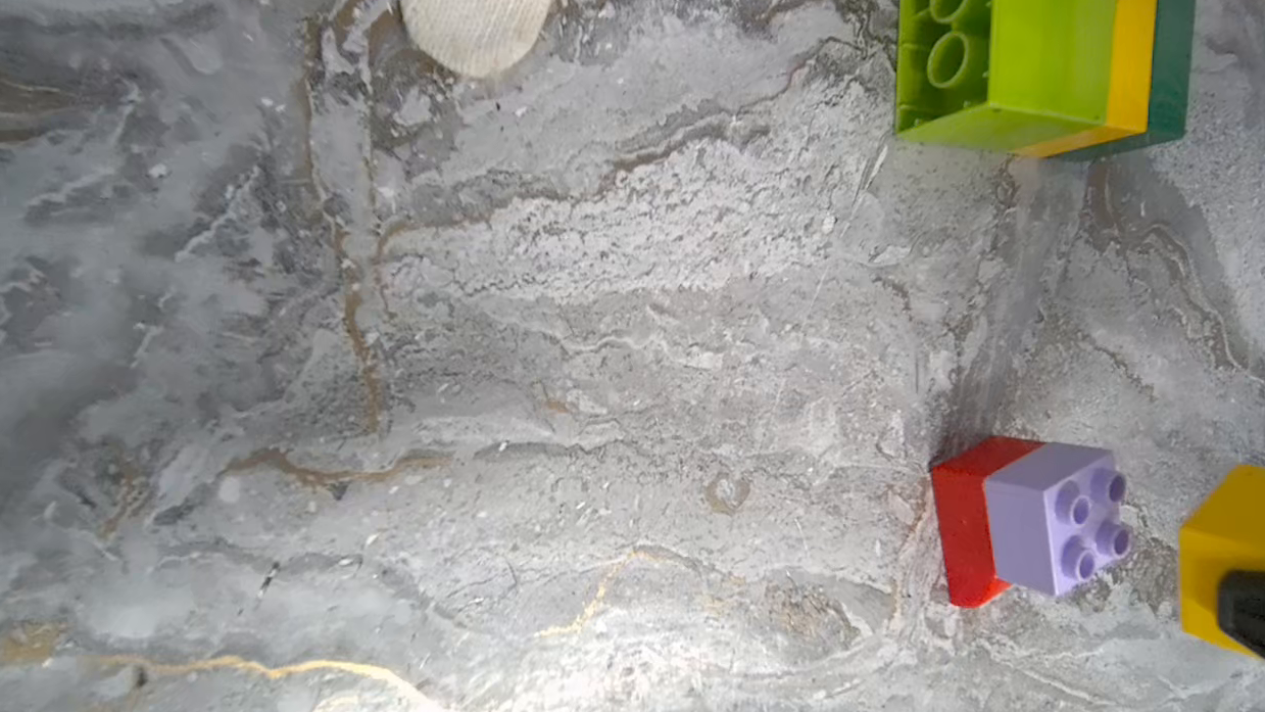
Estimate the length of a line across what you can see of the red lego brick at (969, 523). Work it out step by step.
Real size ≈ 5.3 cm
Edge pixels: (951, 602), (990, 438)
Size in pixels = √((990 - 951)² + (602 - 438)²) = 169 px
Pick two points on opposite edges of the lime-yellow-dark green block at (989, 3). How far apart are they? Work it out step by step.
Real size ≈ 5.8 cm
Edge pixels: (901, 0), (1115, 9)
Size in pixels = √((1115 - 901)² + (9 - 0)²) = 214 px
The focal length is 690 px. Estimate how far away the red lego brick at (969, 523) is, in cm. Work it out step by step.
Depth = focal length × real size / size in pixels = 690 × 5.3 / 169 = 21.6 cm
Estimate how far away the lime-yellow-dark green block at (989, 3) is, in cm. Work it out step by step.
Depth = focal length × real size / size in pixels = 690 × 5.8 / 214 = 18.7 cm
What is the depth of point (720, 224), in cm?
18.3
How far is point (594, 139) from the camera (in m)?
0.17
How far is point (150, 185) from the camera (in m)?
0.13
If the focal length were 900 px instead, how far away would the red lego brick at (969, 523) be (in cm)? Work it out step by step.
Depth = focal length × real size / size in pixels = 900 × 5.3 / 169 = 28.2 cm
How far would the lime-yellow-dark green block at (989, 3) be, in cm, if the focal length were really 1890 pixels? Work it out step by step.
Depth = focal length × real size / size in pixels = 1890 × 5.8 / 214 = 51.2 cm
